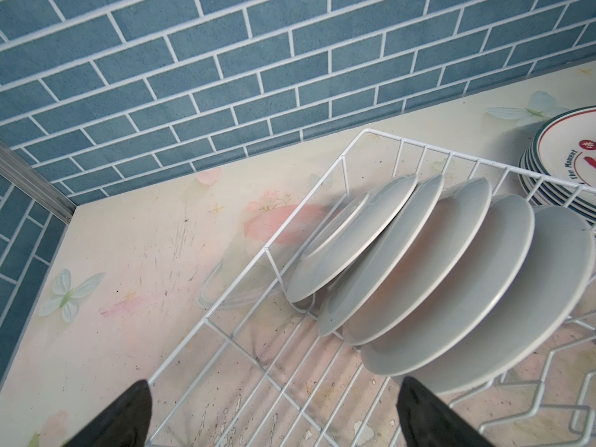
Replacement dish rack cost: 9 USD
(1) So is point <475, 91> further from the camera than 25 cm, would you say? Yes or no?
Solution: Yes.
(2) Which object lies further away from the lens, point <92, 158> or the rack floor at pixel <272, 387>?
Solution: Point <92, 158>.
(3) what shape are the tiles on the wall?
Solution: rectangular, brick-like
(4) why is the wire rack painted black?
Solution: It isn't black, the wire rack is white.
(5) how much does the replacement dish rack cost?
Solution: 9 USD
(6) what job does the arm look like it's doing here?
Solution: handling dishes at a drying rack
